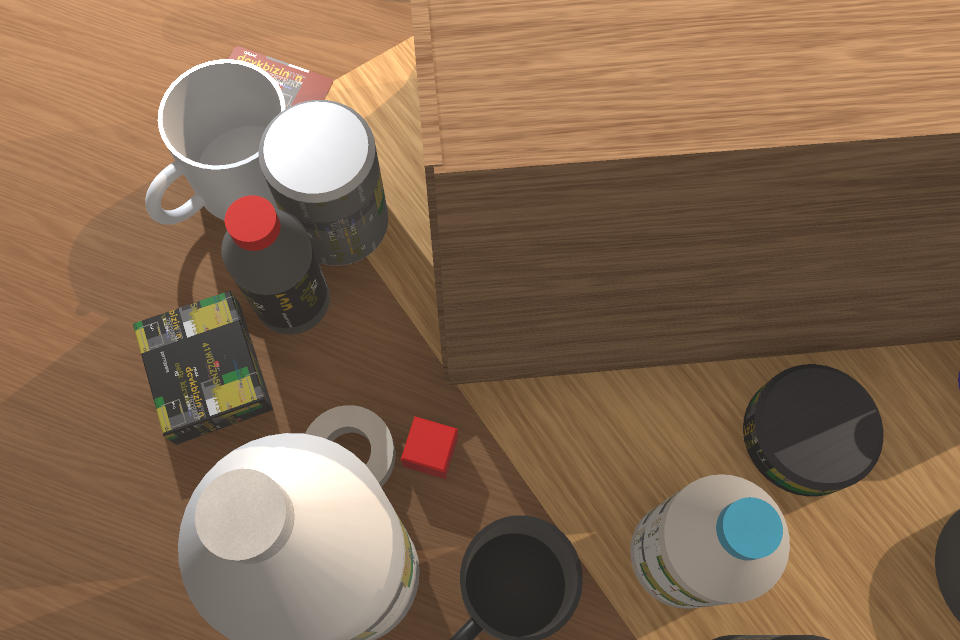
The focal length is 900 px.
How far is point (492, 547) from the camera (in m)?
0.596
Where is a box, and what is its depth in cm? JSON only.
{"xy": [202, 368], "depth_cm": 60.8}
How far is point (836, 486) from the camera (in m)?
0.582
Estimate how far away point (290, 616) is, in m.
0.343
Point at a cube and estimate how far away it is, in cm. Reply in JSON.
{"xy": [429, 447], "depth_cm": 59.1}
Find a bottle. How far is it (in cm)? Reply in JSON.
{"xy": [711, 544], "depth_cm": 47.0}
